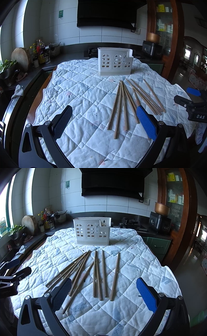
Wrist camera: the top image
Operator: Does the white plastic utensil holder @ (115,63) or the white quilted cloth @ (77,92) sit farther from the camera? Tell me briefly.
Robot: The more distant is the white plastic utensil holder.
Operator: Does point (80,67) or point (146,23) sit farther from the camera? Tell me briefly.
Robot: The more distant is point (146,23).
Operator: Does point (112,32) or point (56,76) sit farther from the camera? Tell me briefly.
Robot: The more distant is point (112,32).
